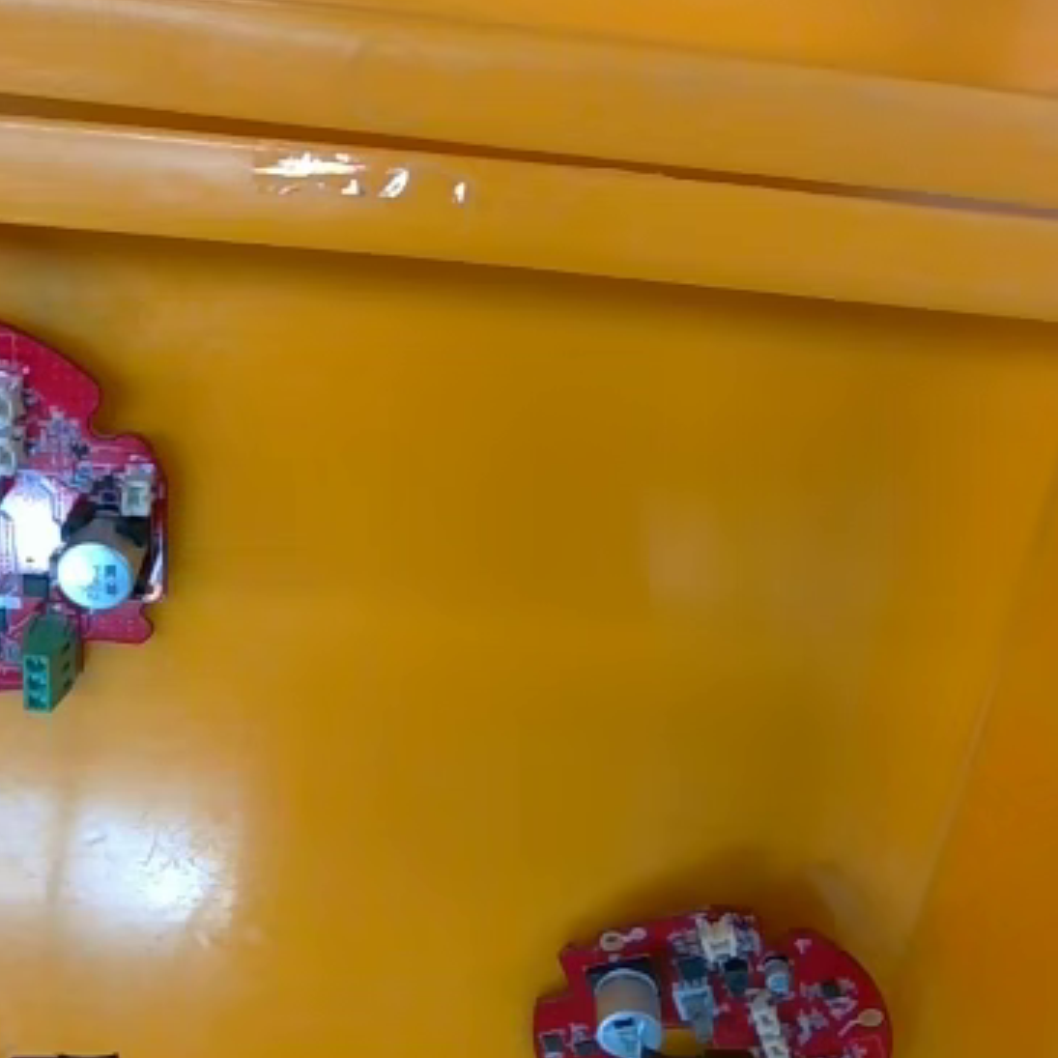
The gripper's maximum opening is 4 cm. Is the silver capacitor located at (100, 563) too wide to go between the fingers? No.
Is it left or right that the silver capacitor needs to move in order to be horizontally centred in the image? Right.
